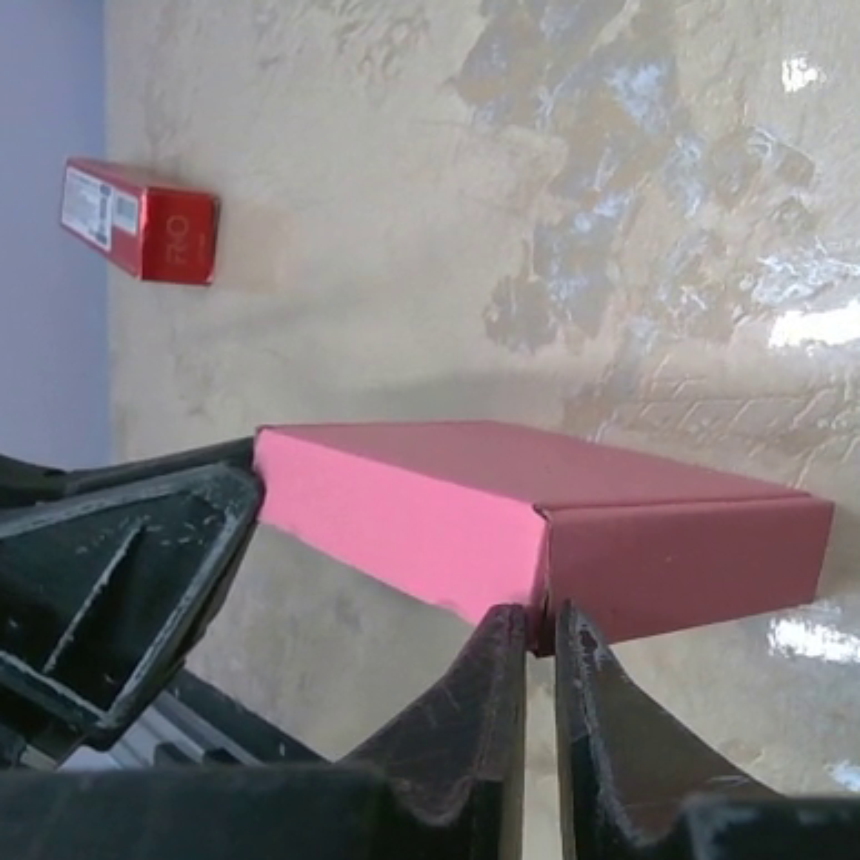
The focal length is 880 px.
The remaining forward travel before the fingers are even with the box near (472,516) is 2.0 cm.
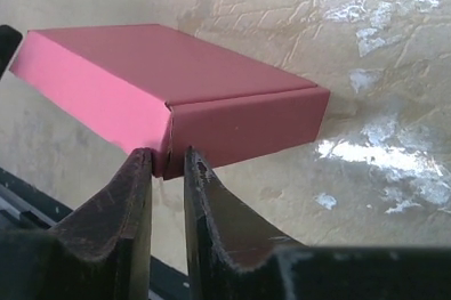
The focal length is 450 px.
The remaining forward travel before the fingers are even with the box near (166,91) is 1.9 cm.
